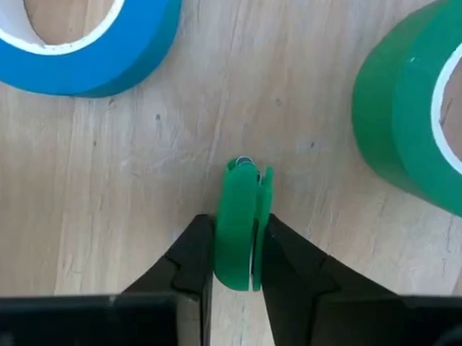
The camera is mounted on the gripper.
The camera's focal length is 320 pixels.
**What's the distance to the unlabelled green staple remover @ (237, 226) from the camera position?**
9 centimeters.

